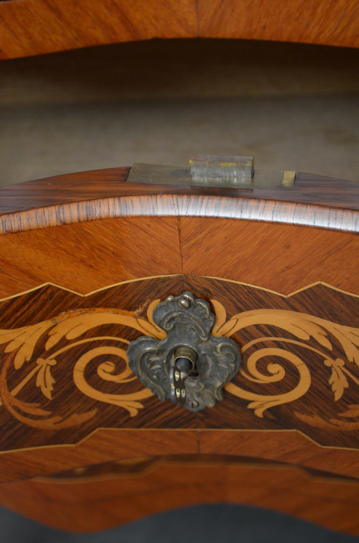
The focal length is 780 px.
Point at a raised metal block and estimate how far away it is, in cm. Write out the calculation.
Position in the image: (221, 166)
Opposite edges: (190, 166), (254, 168)
Size in the image = √((254 - 190)² + (168 - 166)²) = 64 px
Actual size ≈ 2.4 cm
Distance = focal length · actual size / size in the image = 780 · 2.4 / 64 = 29.2 cm
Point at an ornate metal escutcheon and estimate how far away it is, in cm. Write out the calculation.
Position in the image: (185, 354)
Opposite edges: (167, 298), (202, 409)
Size in the image = √((202 - 167)² + (409 - 298)²) = 116 px
Actual size ≈ 4.8 cm
Distance = focal length · actual size / size in the image = 780 · 4.8 / 116 = 32.3 cm
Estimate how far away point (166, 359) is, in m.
0.328
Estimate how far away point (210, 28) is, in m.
0.301
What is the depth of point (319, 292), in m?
0.297
